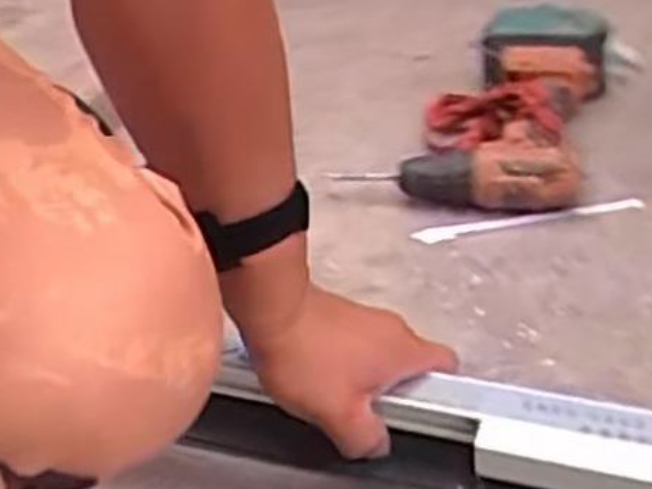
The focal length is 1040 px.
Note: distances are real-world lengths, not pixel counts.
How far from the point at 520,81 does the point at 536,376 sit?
31.6 cm

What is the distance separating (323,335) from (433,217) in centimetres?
35.3

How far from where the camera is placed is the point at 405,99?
107.9 cm

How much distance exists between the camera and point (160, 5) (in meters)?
0.47

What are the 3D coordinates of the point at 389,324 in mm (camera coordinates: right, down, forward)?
(37, 47, 607)

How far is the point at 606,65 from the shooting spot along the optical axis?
1079 mm

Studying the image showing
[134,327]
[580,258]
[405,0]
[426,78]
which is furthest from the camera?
[405,0]

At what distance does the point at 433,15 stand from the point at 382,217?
41.3 centimetres

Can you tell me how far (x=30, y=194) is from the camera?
0.34m

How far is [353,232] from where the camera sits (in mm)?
905

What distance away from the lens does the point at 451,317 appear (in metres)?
0.82

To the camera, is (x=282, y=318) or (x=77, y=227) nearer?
(x=77, y=227)

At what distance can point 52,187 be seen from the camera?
0.35m

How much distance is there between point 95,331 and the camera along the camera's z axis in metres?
0.33

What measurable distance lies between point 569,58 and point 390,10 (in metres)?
0.32

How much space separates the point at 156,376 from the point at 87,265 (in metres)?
0.04

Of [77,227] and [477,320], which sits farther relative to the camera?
[477,320]

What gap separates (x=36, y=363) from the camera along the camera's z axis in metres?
0.32

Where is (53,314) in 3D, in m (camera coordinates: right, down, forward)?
(-0.084, 0.021, 0.327)

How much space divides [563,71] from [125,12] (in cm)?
58.9

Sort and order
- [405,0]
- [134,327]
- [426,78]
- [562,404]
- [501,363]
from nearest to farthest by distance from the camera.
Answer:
[134,327] → [562,404] → [501,363] → [426,78] → [405,0]

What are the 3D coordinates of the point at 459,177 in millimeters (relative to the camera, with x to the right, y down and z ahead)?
(113, -56, 872)
